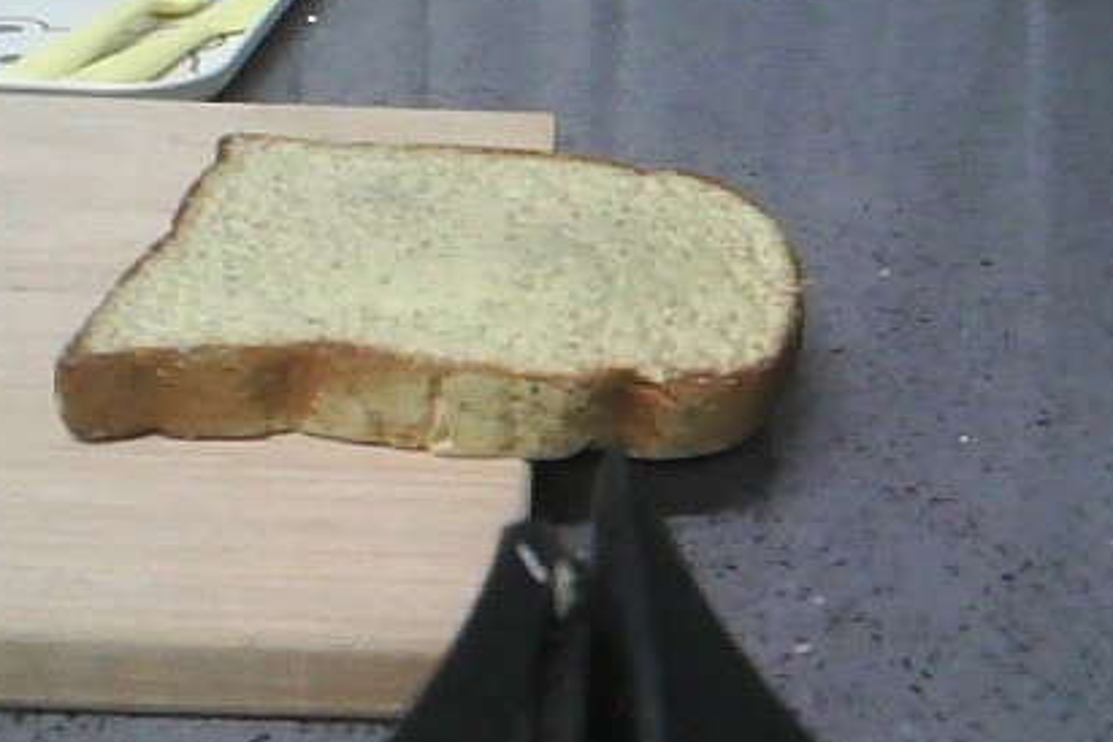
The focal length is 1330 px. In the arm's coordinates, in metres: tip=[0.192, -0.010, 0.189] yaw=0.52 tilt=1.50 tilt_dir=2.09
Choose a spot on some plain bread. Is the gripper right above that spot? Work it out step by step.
Plain bread: at (464, 299)
Going straight down, the gripper lands: below the picture
Gap right in the picture ≈ -0.024 m
Gap up in the picture ≈ 0.154 m
Picture right, in the arm's axes = (cos(yaw), sin(yaw)) = (cos(0.52), sin(0.52)) = (0.868, 0.497)
Picture up, in the arm's axes = (-sin(yaw), cos(yaw)) = (-0.497, 0.868)
Move = gap right × picture right + gap up × picture up = -0.024 × (0.868, 0.497) + 0.154 × (-0.497, 0.868) = (-0.097, 0.122) m
Target = tip + move = (0.192, -0.010) + (-0.097, 0.122) = (0.095, 0.112) m
Distance to move = √((-0.097)² + 0.122²) = 0.156 m
Lined up (within 0.02 m)? 0.156 ≥ 0.02, so no
